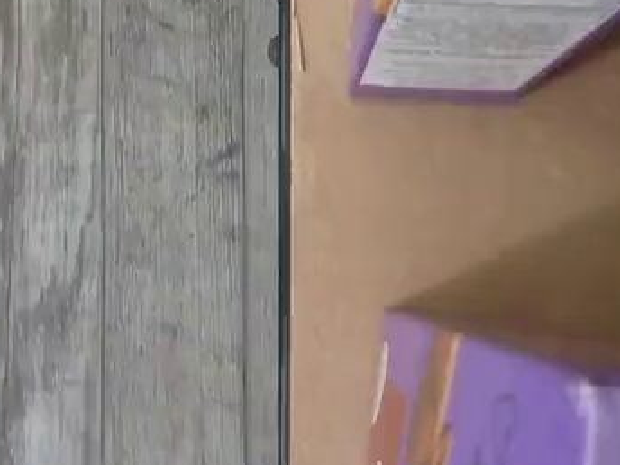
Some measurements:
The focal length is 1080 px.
From this vantage point, how far off is the point at column 206, row 44? Give it in cm. Just the number. 37.1
How far off is the point at column 316, row 233 from whoever took this picture? Give it in cm. Just the number. 30.3
At what distance from the camera does the point at column 565, row 292 appear? Give it in cm. Just the number. 30.3
The point at column 238, row 267 and the point at column 581, row 292: distance? Give it in cm. Just the number. 12.0
how about the point at column 581, row 292, is it farther than 48 cm from the camera
True or false? False
